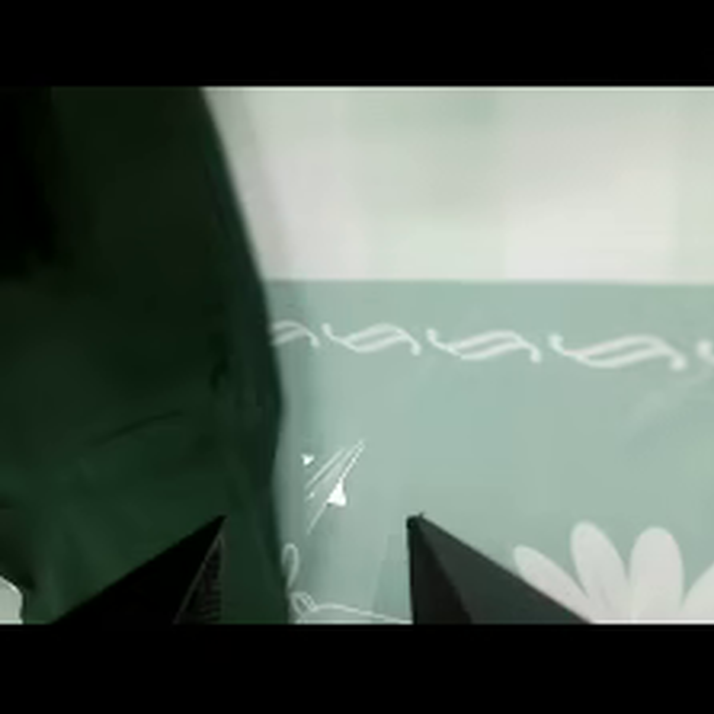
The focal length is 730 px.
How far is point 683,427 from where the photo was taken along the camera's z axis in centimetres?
19.7

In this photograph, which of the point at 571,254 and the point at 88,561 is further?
the point at 88,561

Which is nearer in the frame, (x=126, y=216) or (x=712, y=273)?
(x=712, y=273)

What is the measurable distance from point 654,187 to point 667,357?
0.139ft

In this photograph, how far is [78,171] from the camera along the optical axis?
25.5 cm

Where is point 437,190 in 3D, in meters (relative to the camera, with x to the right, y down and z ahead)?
(0.022, -0.045, 0.205)

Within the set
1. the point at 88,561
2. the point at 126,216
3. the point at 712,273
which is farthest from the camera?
the point at 88,561

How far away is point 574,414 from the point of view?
0.210 m

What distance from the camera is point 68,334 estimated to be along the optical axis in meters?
0.297

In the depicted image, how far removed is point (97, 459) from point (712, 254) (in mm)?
259

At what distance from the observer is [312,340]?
24.3 centimetres

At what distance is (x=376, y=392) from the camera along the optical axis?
23.9 centimetres

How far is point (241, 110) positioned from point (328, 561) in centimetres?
16.6

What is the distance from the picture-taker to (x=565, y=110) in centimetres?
18.8

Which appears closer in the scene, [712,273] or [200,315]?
[712,273]

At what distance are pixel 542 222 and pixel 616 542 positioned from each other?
0.096m

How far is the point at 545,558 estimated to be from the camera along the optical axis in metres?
0.232

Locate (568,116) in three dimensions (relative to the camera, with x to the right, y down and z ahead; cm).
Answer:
(5.2, -5.9, 18.8)

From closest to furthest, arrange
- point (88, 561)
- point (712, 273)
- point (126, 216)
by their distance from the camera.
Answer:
point (712, 273)
point (126, 216)
point (88, 561)

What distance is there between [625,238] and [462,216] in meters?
0.042

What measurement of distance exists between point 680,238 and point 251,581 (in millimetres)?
214

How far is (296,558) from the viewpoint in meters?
0.290

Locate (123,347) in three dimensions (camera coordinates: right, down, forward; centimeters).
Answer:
(-9.2, -0.4, 28.5)
